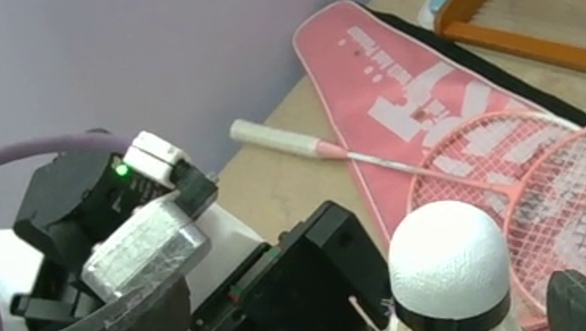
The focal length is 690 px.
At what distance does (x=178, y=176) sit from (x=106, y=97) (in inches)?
23.59

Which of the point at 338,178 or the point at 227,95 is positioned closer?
the point at 338,178

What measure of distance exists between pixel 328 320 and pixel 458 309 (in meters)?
0.182

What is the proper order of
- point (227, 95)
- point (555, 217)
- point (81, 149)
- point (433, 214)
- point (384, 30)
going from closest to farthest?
1. point (433, 214)
2. point (81, 149)
3. point (555, 217)
4. point (384, 30)
5. point (227, 95)

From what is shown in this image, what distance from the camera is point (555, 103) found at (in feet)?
2.148

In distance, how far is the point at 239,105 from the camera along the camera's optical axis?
37.01 inches

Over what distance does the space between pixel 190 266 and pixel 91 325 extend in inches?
5.81

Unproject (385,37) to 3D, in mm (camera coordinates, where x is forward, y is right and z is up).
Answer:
(840, 114, 155)

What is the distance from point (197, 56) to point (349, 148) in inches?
9.46

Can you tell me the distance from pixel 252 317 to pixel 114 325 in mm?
187

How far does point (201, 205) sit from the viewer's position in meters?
0.264

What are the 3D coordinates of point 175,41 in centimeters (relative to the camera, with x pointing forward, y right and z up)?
(86.2, -13.9, 14.7)

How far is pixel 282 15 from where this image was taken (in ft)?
3.054

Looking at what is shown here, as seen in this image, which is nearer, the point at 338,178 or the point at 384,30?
the point at 338,178

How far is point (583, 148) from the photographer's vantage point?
1.932 ft

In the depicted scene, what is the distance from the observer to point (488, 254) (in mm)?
139

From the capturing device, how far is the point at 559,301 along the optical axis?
0.135 meters

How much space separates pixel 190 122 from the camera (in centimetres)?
90.9

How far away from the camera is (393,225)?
0.673 metres

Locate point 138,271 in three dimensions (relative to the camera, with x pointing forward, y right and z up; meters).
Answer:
(0.256, -0.055, -0.039)

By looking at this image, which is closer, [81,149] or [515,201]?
[81,149]

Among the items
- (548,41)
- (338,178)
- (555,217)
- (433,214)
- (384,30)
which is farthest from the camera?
(384,30)

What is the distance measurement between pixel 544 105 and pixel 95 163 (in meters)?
0.478
